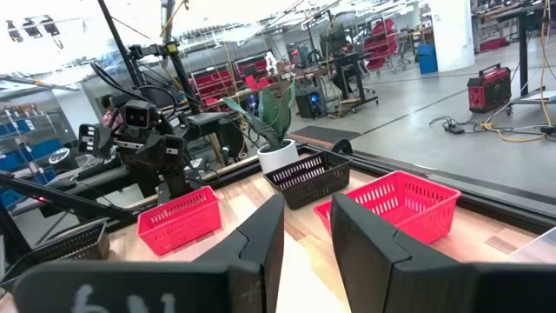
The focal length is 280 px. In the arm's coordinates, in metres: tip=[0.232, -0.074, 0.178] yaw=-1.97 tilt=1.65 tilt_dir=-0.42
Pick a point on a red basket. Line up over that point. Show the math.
Red basket: pixel (412, 201)
Going straight down, the gripper lands: below the picture
Offset right in the picture ≈ 0.137 m
Offset up in the picture ≈ 0.276 m
Picture right, in the arm's axes = (cos(yaw), sin(yaw)) = (cos(-1.97), sin(-1.97)) = (-0.389, -0.921)
Picture up, in the arm's axes = (-sin(yaw), cos(yaw)) = (0.921, -0.389)
Move = offset right * picture right + offset up * picture up = 0.137 * (-0.389, -0.921) + 0.276 * (0.921, -0.389) = (0.201, -0.234) m
Target = tip + move = (0.232, -0.074) + (0.201, -0.234) = (0.433, -0.308) m
Length of the move = sqrt(0.201^2 + (-0.234)^2) = 0.308 m
Lined up before the move (within 0.02 m)? 0.308 >= 0.02, so no
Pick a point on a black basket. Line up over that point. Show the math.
Black basket: pixel (300, 188)
Going straight down, the gripper lands: below the picture
Offset right in the picture ≈ -0.018 m
Offset up in the picture ≈ 0.383 m
Picture right, in the arm's axes = (cos(yaw), sin(yaw)) = (cos(-1.97), sin(-1.97)) = (-0.389, -0.921)
Picture up, in the arm's axes = (-sin(yaw), cos(yaw)) = (0.921, -0.389)
Move = offset right * picture right + offset up * picture up = -0.018 * (-0.389, -0.921) + 0.383 * (0.921, -0.389) = (0.360, -0.132) m
Target = tip + move = (0.232, -0.074) + (0.360, -0.132) = (0.592, -0.206) m
Length of the move = sqrt(0.360^2 + (-0.132)^2) = 0.383 m
Lined up before the move (within 0.02 m)? 0.383 >= 0.02, so no
